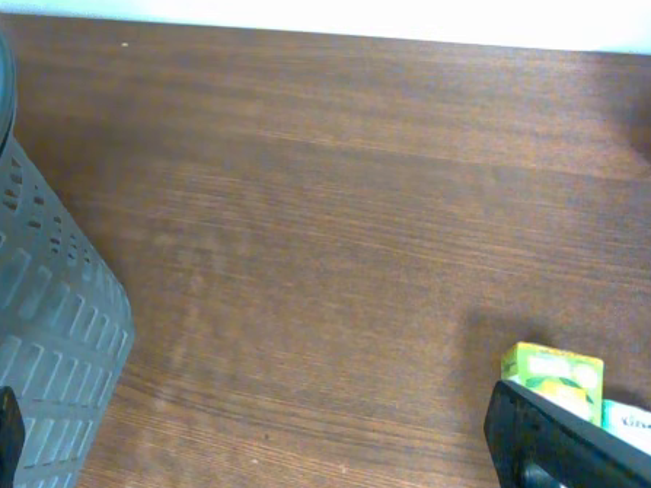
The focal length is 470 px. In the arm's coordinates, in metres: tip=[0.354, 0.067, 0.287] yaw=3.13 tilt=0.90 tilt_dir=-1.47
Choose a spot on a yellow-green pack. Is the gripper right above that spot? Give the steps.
Yellow-green pack: pixel (562, 373)
Where the gripper would land: (306, 451)
Gap right in the image ~ 0.176 m
Gap up in the image ~ 0.048 m
Image right, in the arm's axes = (cos(yaw), sin(yaw)) = (cos(3.13), sin(3.13)) = (-1.000, 0.012)
Image up, in the arm's axes = (-sin(yaw), cos(yaw)) = (-0.012, -1.000)
Move = gap right * image right + gap up * image up = 0.176 * (-1.000, 0.012) + 0.048 * (-0.012, -1.000) = (-0.177, -0.046) m
Target = tip + move = (0.354, 0.067) + (-0.177, -0.046) = (0.177, 0.021) m
Length of the move = sqrt((-0.177)**2 + (-0.046)**2) = 0.183 m
Lined up (within 0.02 m)? 0.183 >= 0.02, so no
